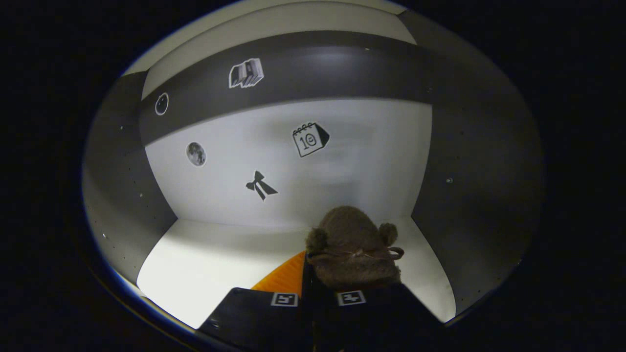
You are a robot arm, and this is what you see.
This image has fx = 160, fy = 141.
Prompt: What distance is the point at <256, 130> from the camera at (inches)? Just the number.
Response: 6.5

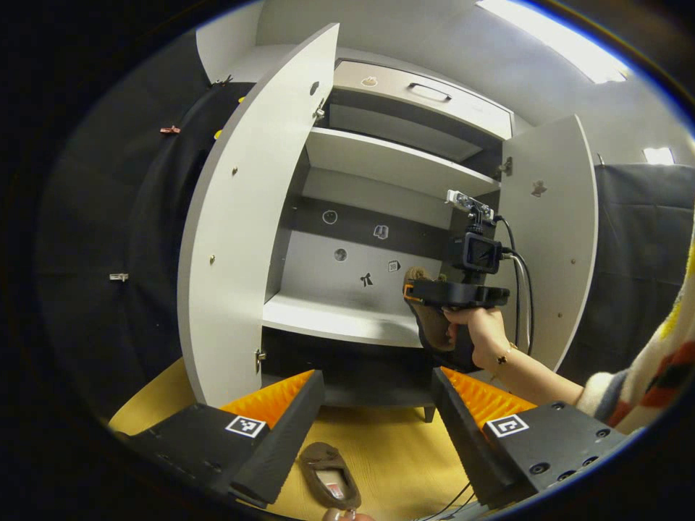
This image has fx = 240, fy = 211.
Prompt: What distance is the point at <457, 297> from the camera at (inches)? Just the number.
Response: 10.1

